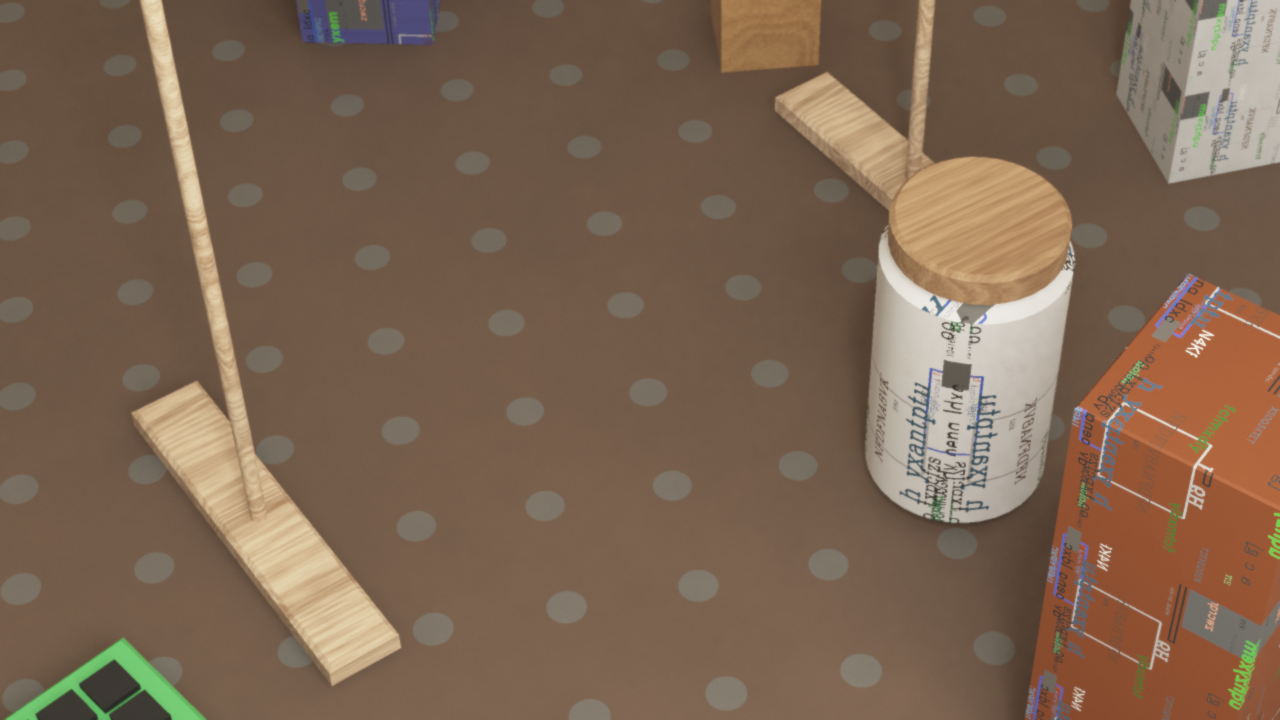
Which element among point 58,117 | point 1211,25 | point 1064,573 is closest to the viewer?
point 1064,573

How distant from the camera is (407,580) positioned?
95.4 cm

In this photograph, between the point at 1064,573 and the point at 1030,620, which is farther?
the point at 1030,620

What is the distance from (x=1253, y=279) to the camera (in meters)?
1.06

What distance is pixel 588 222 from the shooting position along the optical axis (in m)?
1.09

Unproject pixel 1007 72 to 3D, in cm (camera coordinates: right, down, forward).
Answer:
(17.1, -13.4, 115.2)

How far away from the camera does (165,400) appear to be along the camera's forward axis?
100.5 centimetres

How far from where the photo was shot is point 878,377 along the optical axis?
93.6 cm

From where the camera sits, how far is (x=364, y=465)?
99.5cm

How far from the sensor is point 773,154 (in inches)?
43.95

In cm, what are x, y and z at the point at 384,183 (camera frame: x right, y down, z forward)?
(-11.5, -7.9, 110.9)

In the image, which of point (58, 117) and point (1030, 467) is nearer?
point (1030, 467)

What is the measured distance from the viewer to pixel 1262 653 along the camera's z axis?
30.29 inches

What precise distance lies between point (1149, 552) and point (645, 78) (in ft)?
1.53

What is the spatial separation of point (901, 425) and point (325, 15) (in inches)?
15.17

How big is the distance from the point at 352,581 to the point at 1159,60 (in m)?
0.42

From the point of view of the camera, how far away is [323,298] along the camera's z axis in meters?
1.06

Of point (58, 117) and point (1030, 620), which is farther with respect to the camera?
point (58, 117)

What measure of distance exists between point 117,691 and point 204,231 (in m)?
0.18

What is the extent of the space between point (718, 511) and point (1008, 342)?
0.488ft

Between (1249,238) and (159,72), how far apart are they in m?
0.51

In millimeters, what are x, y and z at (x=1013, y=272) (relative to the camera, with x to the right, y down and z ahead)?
(131, -31, 868)

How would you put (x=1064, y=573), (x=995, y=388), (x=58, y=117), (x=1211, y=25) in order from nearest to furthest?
1. (x=1064, y=573)
2. (x=995, y=388)
3. (x=1211, y=25)
4. (x=58, y=117)
